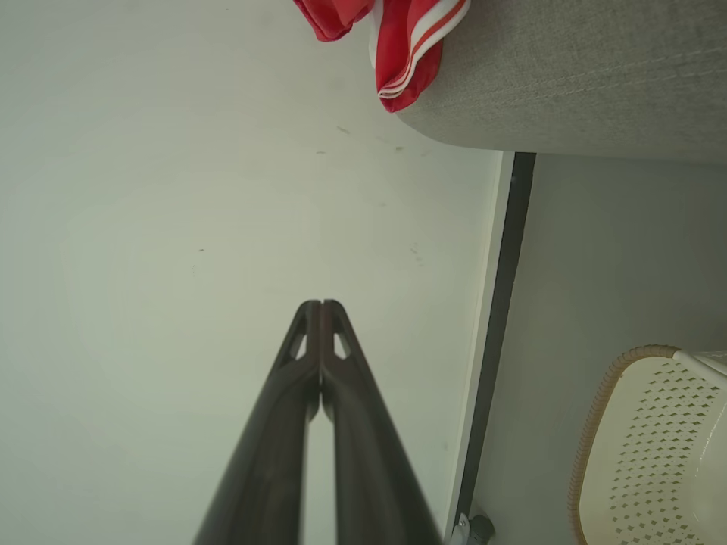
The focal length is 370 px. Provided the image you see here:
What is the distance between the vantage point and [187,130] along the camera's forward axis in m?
0.547

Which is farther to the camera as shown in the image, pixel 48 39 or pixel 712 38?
pixel 48 39

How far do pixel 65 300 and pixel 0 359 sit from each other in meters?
0.188

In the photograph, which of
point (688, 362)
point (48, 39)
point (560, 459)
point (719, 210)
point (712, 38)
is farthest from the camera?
point (560, 459)

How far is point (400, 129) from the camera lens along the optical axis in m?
0.606

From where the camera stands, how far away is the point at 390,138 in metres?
0.607

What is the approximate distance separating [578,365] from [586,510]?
0.231 meters

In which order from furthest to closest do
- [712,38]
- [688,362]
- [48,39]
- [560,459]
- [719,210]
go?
[560,459]
[48,39]
[719,210]
[688,362]
[712,38]

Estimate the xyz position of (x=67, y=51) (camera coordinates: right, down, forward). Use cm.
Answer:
(-40.7, -30.7, 48.2)

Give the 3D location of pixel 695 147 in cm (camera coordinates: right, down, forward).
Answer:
(16.0, -6.0, 18.4)

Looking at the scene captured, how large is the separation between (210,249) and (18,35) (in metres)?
0.383

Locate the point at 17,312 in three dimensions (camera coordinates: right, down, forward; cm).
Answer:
(-60.8, 6.9, 58.2)

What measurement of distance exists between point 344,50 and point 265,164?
0.200 metres

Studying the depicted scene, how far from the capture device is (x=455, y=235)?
0.690 metres

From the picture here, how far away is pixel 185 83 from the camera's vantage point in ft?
1.725

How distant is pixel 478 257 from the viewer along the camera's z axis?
0.715 metres

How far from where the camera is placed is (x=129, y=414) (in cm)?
69.6

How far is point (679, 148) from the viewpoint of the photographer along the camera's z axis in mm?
196

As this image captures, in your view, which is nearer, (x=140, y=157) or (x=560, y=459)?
(x=140, y=157)

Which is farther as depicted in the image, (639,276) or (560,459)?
(560,459)

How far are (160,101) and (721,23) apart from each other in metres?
0.600

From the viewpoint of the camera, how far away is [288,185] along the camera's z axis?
23.76 inches

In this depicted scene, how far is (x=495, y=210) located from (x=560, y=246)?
12.5 cm
